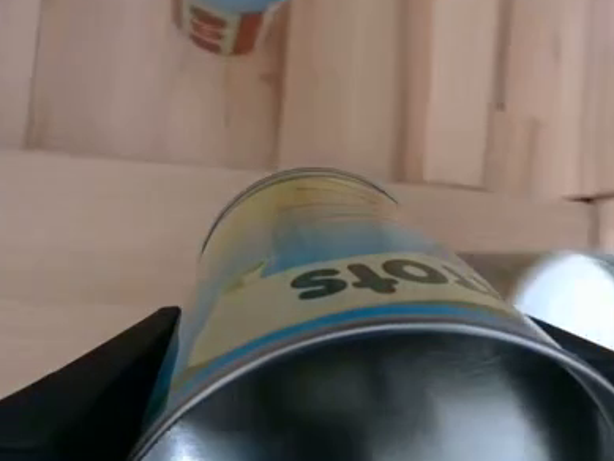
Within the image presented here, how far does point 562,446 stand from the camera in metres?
0.081

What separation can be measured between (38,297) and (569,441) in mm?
226

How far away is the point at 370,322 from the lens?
0.210 ft

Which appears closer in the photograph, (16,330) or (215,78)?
(16,330)

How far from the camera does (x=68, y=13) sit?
11.18 inches

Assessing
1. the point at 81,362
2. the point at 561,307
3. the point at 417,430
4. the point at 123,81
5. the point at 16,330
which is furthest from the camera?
the point at 123,81

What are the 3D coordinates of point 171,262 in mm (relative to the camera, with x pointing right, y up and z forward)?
(-67, -16, 250)

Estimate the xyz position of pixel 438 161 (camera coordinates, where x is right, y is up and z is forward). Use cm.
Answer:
(8.4, 4.4, 33.3)

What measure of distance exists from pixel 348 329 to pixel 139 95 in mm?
263

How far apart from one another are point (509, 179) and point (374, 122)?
102 mm

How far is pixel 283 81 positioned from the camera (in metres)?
0.310

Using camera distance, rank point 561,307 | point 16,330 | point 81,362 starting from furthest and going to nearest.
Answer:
point 16,330, point 561,307, point 81,362

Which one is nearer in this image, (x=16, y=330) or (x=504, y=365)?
(x=504, y=365)

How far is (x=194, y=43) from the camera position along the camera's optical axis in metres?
0.298

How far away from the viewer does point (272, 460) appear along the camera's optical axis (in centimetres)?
10.4

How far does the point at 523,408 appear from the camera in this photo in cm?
9.1

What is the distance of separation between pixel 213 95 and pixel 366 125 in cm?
9.5

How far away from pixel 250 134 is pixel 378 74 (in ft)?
0.298

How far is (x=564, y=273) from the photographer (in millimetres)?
197

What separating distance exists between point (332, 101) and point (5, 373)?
0.228 meters

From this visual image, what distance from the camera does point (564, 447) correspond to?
0.266ft

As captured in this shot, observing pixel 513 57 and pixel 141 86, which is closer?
pixel 141 86

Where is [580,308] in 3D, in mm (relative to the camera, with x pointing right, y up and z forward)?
(104, -30, 197)
